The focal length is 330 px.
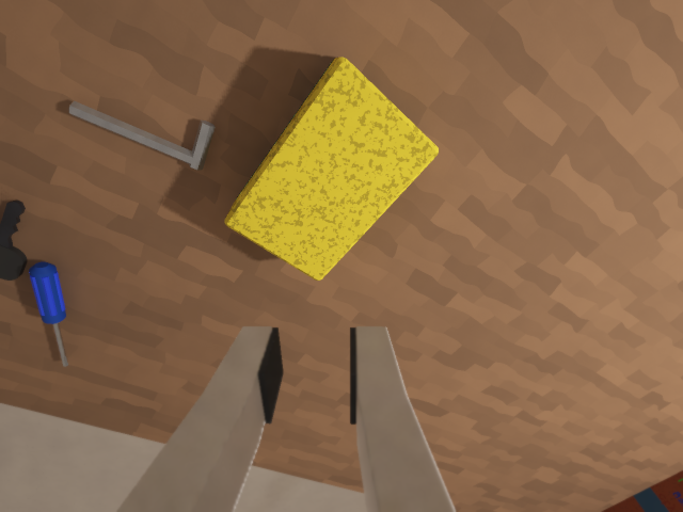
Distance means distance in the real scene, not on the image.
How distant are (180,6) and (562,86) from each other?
195mm

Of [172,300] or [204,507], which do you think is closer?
[204,507]

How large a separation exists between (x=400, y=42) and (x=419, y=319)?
0.604 ft

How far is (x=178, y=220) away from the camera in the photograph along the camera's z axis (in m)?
0.201

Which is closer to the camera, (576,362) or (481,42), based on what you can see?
(481,42)

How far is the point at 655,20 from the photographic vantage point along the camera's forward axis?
166mm

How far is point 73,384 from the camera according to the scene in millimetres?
266

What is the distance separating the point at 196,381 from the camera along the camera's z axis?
0.900 ft

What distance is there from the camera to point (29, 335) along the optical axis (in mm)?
237

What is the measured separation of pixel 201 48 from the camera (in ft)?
0.518

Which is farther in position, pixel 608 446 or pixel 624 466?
pixel 624 466

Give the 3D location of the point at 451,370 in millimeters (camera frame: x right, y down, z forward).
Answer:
(97, 101, 292)

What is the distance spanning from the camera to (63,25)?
0.490 ft

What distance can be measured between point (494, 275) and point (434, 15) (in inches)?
6.60

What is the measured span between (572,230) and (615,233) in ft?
0.106

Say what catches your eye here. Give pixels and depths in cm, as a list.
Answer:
- screwdriver [49, 299]: 20.8 cm
- hex key [149, 139]: 17.1 cm
- sponge [331, 173]: 16.1 cm

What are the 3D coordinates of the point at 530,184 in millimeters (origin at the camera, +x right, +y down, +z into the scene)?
(118, -45, 206)

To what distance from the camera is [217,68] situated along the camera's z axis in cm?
16.3
